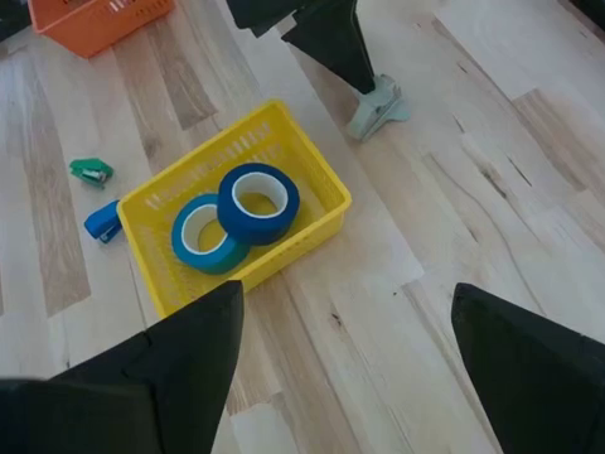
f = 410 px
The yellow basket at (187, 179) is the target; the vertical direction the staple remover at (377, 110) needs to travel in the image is down.
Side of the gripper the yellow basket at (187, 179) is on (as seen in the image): left
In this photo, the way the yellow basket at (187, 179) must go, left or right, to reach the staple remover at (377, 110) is right.
